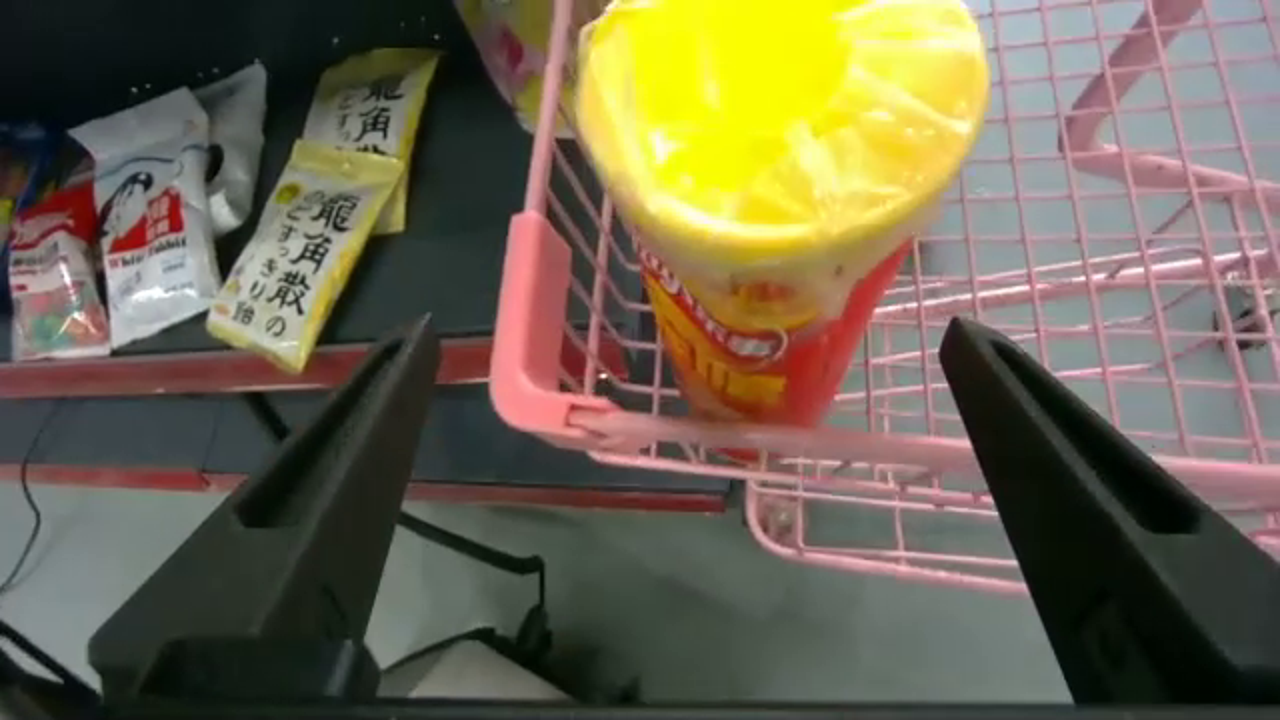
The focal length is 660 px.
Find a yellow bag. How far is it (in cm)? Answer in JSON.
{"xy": [287, 281], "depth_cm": 53.5}
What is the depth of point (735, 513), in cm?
89.9
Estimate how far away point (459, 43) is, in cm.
58.4
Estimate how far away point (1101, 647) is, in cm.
7.9
